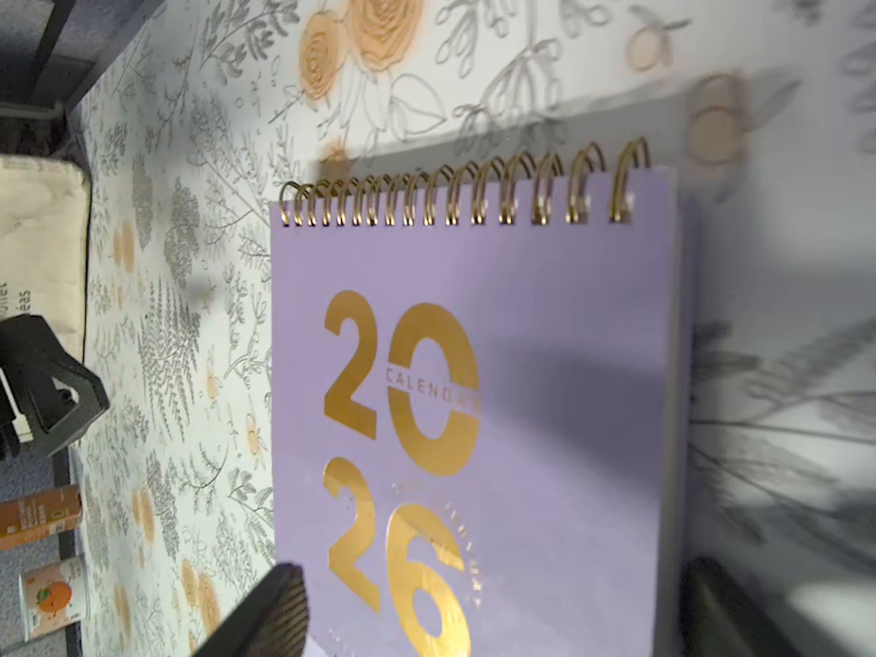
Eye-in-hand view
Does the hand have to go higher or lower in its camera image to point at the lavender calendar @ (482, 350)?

Up

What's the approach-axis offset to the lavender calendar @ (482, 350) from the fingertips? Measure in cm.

2.7 cm

